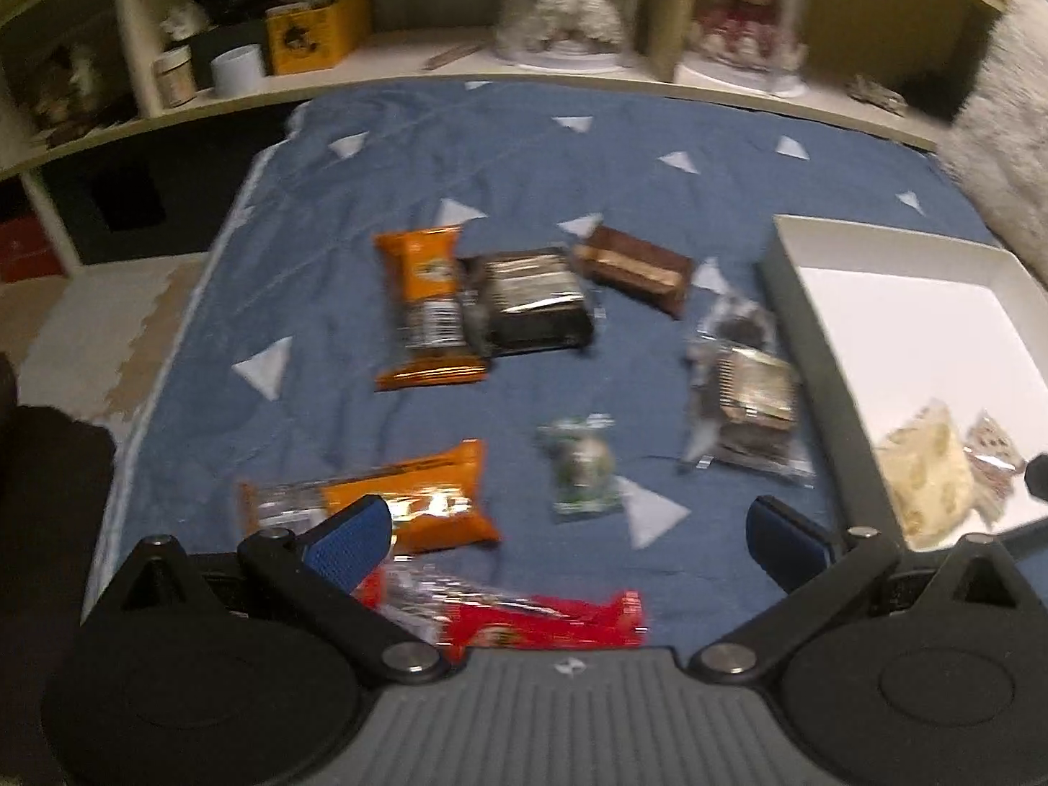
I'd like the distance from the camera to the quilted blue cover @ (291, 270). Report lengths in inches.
Its depth is about 13.3 inches.

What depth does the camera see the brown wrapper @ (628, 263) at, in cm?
About 37.7 centimeters from the camera.

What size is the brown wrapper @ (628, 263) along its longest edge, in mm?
Probably 82 millimeters.

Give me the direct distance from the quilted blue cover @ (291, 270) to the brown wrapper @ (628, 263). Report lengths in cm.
I get 24.1 centimeters.

